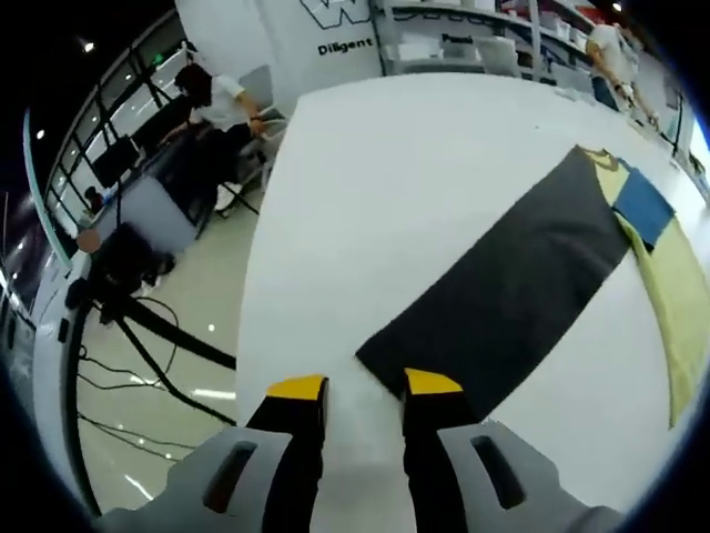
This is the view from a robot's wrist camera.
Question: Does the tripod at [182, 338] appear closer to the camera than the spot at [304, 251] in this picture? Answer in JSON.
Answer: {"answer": false}

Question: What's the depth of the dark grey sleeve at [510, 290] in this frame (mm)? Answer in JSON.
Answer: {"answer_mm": 145}

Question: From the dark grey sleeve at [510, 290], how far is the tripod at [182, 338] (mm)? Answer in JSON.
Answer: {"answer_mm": 493}

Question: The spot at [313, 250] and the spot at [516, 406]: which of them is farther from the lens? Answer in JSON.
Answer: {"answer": "spot at [313, 250]"}

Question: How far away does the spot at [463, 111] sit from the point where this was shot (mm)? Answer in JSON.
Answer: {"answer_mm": 354}

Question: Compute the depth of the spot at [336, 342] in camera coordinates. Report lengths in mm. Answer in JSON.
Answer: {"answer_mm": 156}

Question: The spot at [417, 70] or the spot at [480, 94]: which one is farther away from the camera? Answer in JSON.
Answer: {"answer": "spot at [417, 70]"}

